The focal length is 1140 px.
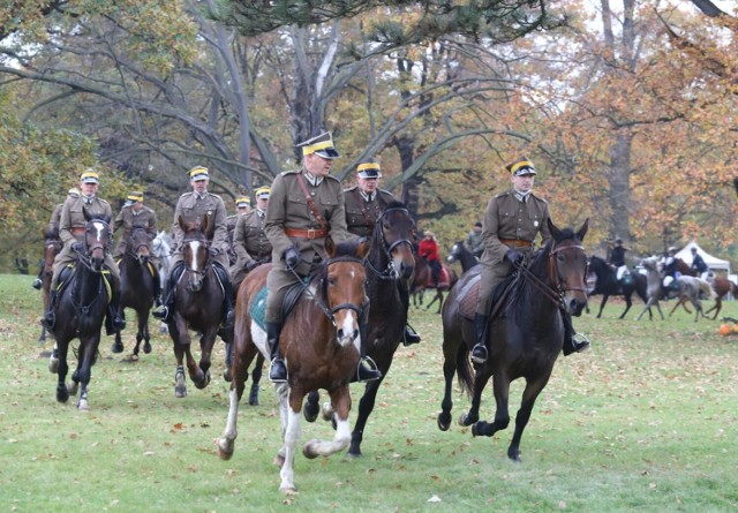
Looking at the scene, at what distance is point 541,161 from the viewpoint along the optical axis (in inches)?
1663

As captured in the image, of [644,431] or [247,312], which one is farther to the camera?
[644,431]

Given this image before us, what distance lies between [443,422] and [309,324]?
3470 mm

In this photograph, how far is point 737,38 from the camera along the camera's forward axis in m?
25.0

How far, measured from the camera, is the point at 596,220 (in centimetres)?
4794

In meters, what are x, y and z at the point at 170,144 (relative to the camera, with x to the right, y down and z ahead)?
(-6.64, -3.74, 38.12)

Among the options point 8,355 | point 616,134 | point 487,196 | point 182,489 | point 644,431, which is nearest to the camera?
point 182,489

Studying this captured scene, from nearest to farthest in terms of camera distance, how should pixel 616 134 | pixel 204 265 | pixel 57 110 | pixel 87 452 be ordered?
1. pixel 87 452
2. pixel 204 265
3. pixel 616 134
4. pixel 57 110

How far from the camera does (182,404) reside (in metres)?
14.6

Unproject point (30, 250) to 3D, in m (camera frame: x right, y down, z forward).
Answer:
(-15.51, -0.26, 52.31)

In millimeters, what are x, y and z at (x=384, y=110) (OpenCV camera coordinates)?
(609, -5726, 44625)

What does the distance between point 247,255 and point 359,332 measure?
6662mm

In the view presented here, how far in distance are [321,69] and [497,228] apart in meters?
23.9

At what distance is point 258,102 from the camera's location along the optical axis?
47.0m

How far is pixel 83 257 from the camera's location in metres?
14.2

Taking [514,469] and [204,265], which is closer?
[514,469]

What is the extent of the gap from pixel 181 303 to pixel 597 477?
7.18 meters

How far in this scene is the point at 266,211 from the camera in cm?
1004

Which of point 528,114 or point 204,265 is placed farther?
point 528,114

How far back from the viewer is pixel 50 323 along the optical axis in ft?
48.2

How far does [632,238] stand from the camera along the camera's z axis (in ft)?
168

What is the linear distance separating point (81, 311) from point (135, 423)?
222 cm

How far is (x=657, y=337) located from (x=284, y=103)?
2235 centimetres
